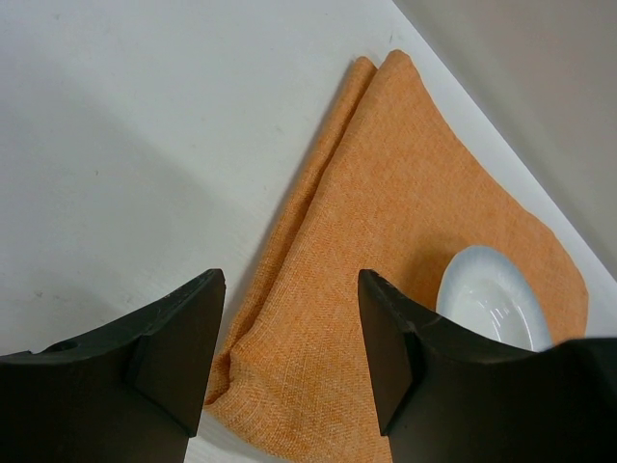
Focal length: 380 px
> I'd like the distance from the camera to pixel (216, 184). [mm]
It's about 250 millimetres away.
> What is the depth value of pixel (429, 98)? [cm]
The camera is 39.2 centimetres from pixel (429, 98).
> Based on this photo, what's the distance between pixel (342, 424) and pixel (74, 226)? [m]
Straight line: 0.187 metres.
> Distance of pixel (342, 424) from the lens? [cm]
Depth: 22.3 centimetres.
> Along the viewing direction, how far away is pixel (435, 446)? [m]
It's 0.072 metres away.
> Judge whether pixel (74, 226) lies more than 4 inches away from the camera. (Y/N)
Y
